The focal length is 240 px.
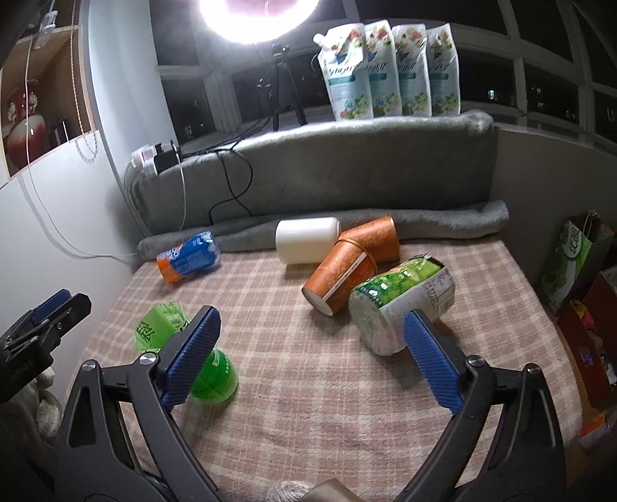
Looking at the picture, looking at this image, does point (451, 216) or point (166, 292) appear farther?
point (166, 292)

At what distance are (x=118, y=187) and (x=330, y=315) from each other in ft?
2.099

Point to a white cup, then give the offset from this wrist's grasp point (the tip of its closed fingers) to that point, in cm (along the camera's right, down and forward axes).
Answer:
(307, 245), offset (-0.5, -3.4, 22.8)

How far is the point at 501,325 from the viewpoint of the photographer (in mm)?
212

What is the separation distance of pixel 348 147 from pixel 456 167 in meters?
0.197

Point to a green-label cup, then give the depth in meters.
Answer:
(401,303), 0.198 meters

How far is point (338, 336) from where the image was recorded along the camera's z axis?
27.3 centimetres

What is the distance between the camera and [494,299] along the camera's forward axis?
0.246 meters

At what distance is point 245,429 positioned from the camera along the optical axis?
18.5 centimetres

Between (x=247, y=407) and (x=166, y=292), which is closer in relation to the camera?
(x=247, y=407)

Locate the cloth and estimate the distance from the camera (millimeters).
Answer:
[328,386], 218 millimeters

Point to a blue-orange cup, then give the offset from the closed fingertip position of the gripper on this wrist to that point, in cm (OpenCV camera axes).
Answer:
(189,261), offset (-22.6, -0.5, 27.5)

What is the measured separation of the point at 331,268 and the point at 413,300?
0.374 ft

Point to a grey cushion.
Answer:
(328, 178)

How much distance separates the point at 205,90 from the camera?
0.917 m

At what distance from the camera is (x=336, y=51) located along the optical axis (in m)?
0.371

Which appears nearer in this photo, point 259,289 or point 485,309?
point 485,309

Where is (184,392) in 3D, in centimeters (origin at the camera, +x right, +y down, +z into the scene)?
(-4.8, 5.6, 6.8)

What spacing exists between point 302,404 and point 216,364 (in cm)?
9.7

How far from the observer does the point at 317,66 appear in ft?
2.963

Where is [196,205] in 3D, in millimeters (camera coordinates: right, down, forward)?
(-253, -86, 483)

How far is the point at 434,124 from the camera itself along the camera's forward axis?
1.048 ft
